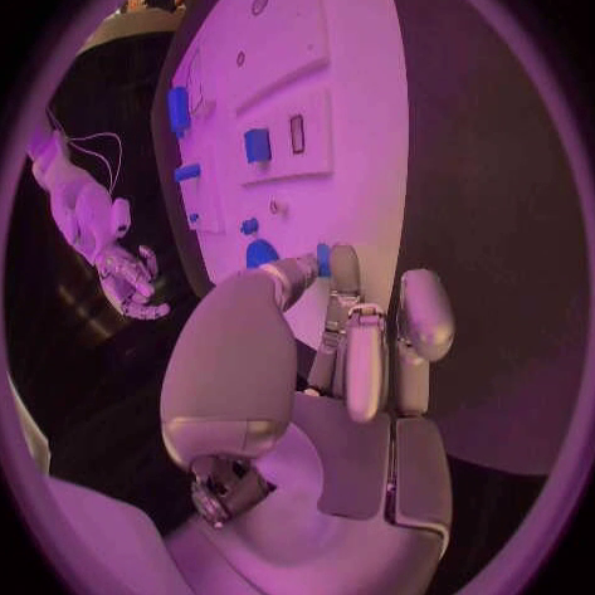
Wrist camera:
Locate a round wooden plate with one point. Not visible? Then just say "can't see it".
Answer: can't see it
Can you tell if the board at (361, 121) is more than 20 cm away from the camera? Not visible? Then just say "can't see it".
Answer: Nope
